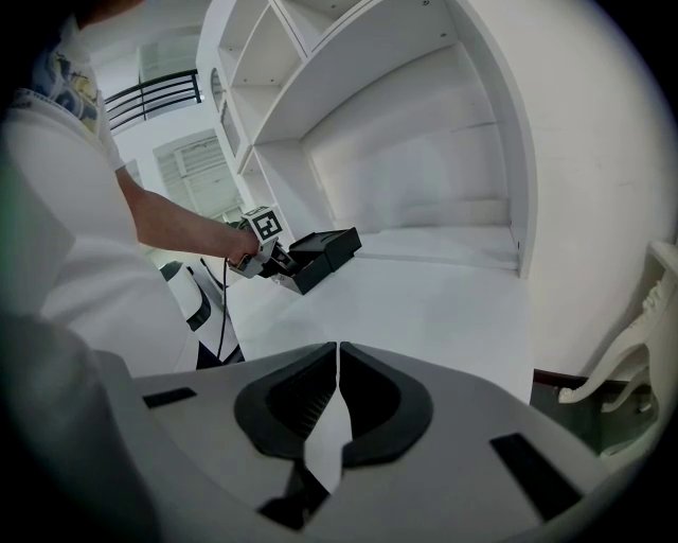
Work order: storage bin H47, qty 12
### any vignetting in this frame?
Yes, dark corners

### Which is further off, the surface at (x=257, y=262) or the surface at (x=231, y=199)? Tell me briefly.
the surface at (x=231, y=199)

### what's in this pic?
A person in a white top uses a hand-held gripper with a black-and-white marker on a black box on a white desk.

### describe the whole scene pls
A wide-angle view shows a white desk with a hutch and shelves against a pale wall, with the camera's own gripper jaws in the foreground. On the left, a person in a white top reaches toward a black box with a device carrying a square marker. A dark railing is visible in the background, and a carved white furniture leg is at the right.

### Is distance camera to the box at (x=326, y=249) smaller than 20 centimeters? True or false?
false

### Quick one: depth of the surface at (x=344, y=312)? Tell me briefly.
Looks like 29 centimeters.

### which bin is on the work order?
H47

